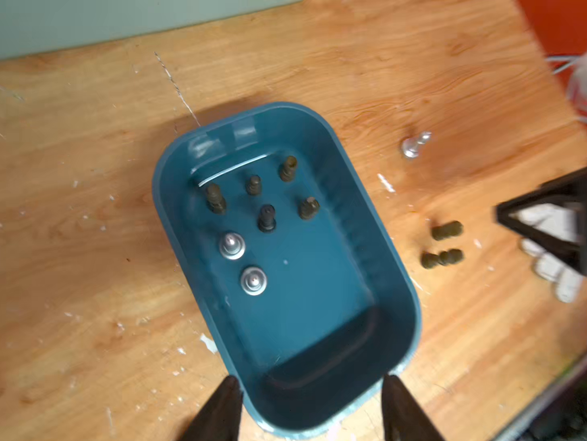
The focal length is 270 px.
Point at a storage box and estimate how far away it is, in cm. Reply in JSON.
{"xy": [313, 293], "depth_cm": 28.6}
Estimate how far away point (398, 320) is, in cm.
26.1
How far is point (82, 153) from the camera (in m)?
0.262
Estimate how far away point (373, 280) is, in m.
0.290
